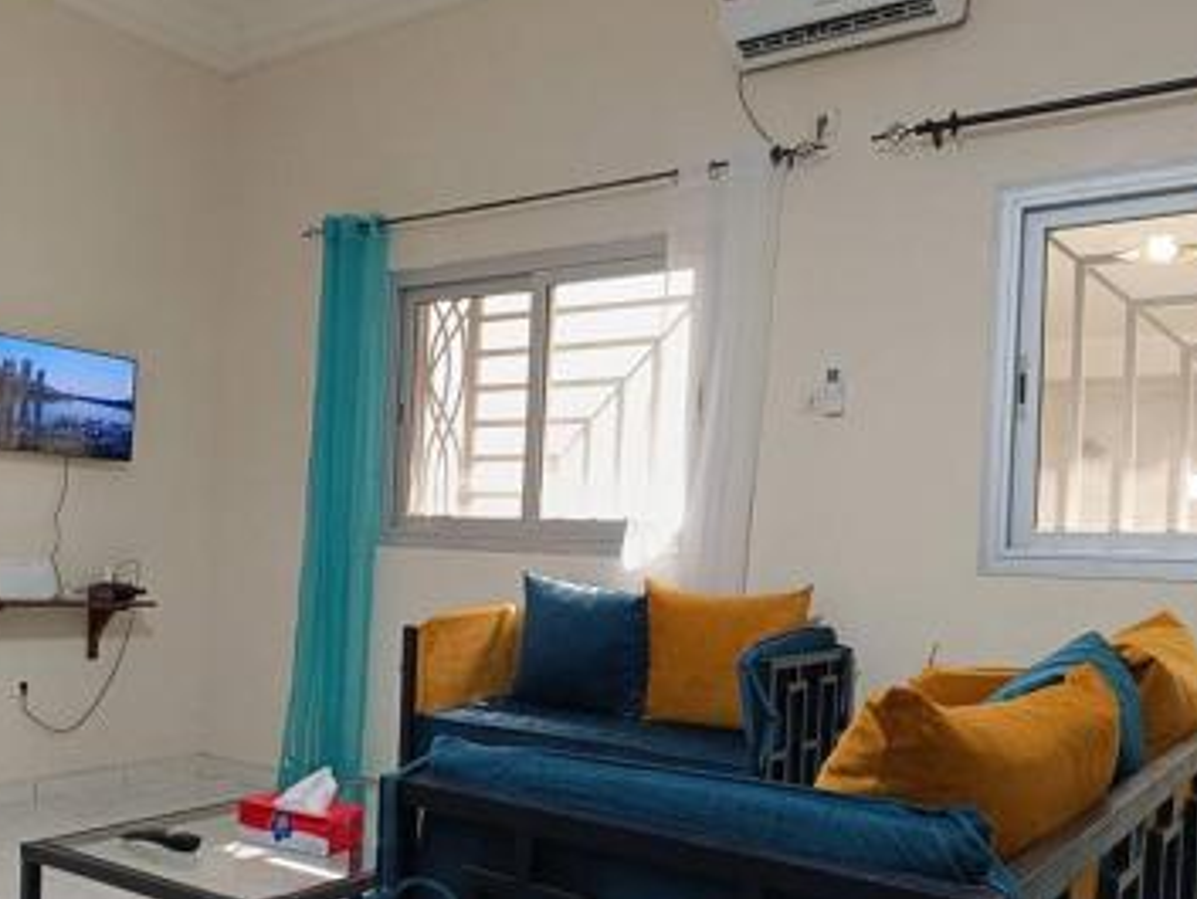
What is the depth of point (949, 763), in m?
1.156
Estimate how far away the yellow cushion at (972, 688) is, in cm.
212.3
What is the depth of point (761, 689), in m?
2.896
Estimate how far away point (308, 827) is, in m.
2.365
